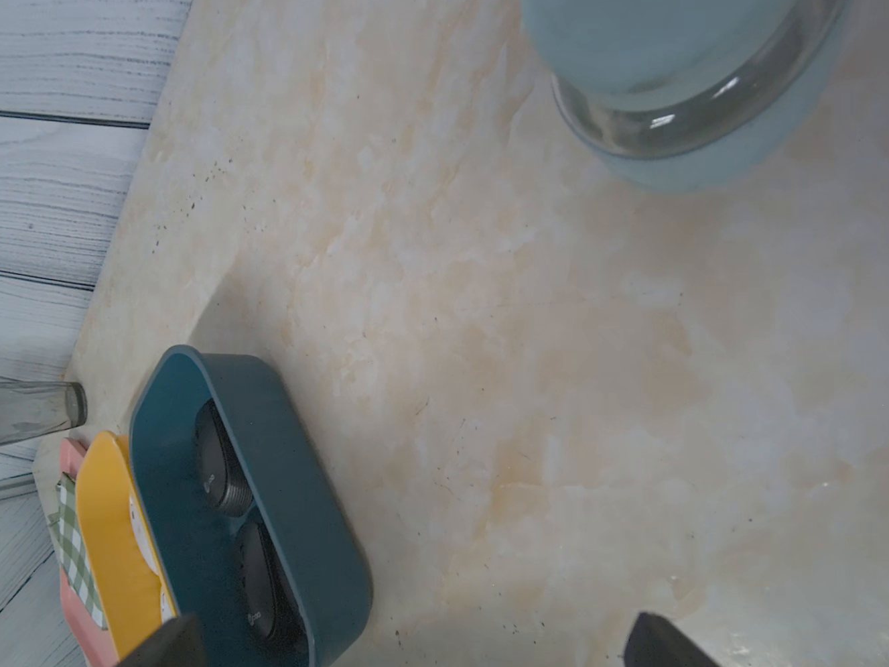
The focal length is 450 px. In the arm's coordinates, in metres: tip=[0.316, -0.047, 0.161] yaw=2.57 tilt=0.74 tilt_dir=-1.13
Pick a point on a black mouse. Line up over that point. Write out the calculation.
Black mouse: pixel (277, 628)
Where the gripper would land: (612, 457)
Gap right in the image: about -0.222 m
Gap up in the image: about -0.154 m
Image right, in the arm's axes = (cos(yaw), sin(yaw)) = (cos(2.57), sin(2.57)) = (-0.841, 0.541)
Image up, in the arm's axes = (-sin(yaw), cos(yaw)) = (-0.541, -0.841)
Move = gap right * image right + gap up * image up = -0.222 * (-0.841, 0.541) + (-0.154) * (-0.541, -0.841) = (0.270, 0.009) m
Goal = tip + move = (0.316, -0.047) + (0.270, 0.009) = (0.586, -0.038) m
Length of the move = sqrt(0.270^2 + 0.009^2) = 0.270 m
Lined up already (within 0.02 m)? 0.270 >= 0.02, so no
